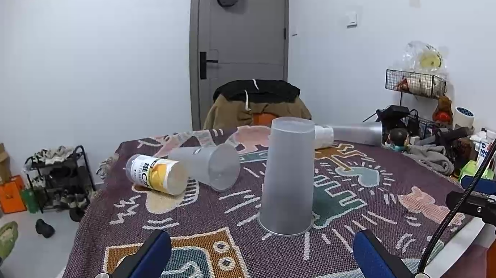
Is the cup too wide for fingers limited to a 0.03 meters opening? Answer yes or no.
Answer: Yes
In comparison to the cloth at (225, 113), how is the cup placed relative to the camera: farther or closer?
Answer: Closer
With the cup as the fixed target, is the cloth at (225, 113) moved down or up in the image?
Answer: Down
